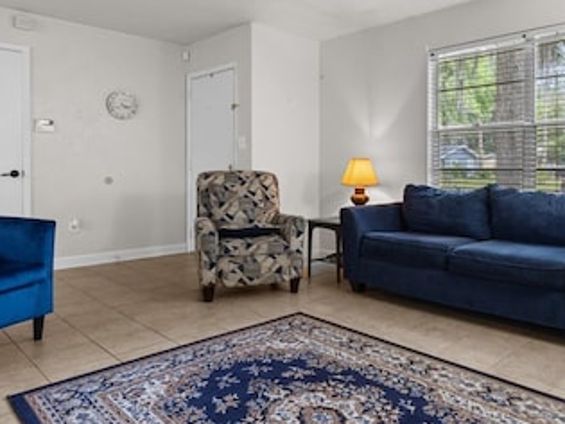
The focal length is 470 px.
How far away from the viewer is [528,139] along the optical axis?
358 centimetres

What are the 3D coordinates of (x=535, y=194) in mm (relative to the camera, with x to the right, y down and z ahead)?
(1851, -122, 3131)

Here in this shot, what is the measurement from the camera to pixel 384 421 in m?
1.89

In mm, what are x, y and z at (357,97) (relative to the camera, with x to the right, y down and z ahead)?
(845, -1247, 4948)

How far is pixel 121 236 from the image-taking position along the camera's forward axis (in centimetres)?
579

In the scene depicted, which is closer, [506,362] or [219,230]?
[506,362]

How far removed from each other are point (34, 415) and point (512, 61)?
390cm

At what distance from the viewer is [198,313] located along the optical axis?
3.51 metres

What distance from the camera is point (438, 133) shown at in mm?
4229

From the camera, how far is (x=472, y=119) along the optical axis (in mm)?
3964

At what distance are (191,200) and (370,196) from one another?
92.2 inches

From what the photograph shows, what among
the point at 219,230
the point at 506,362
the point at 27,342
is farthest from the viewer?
the point at 219,230

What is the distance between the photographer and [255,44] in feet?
16.1

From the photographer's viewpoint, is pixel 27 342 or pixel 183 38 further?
pixel 183 38

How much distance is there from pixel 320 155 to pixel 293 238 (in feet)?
5.97

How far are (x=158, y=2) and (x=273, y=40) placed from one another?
119 centimetres

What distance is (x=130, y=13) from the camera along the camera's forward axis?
487 centimetres

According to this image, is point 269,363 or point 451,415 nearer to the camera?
point 451,415

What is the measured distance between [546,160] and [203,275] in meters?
2.85

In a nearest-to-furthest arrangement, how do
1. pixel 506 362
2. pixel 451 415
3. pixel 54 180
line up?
pixel 451 415
pixel 506 362
pixel 54 180

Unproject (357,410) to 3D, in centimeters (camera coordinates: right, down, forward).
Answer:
(33, 82, 200)

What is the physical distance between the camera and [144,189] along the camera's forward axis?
5920 mm

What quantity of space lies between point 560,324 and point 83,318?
10.1 ft
